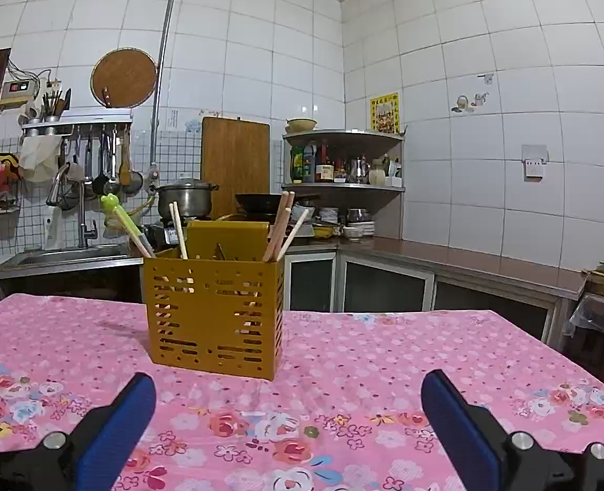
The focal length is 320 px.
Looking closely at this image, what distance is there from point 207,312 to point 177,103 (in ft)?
5.341

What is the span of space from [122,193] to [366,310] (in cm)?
132.5

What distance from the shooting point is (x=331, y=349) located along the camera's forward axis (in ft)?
1.356

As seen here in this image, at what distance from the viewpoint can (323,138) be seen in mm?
1898

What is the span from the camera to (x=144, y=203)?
5.040ft

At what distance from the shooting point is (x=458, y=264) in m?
1.085

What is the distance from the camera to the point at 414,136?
71.13 inches

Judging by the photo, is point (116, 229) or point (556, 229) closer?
point (556, 229)

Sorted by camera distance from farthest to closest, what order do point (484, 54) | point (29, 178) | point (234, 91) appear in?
1. point (234, 91)
2. point (484, 54)
3. point (29, 178)

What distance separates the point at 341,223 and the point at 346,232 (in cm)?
16.6

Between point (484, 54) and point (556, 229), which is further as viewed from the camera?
point (484, 54)

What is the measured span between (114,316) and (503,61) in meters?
1.937

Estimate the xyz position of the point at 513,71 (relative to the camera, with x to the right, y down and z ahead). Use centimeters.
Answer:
(109.0, -92.4, 123.0)

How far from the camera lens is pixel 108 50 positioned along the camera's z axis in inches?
50.95

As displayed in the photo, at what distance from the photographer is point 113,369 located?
306mm

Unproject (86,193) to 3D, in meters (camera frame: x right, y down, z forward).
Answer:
(-1.013, -0.271, 1.278)

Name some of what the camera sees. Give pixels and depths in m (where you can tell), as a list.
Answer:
- green utensil [129,222]
- chopsticks [280,226]: 0.306 m

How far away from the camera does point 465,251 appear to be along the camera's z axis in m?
1.502
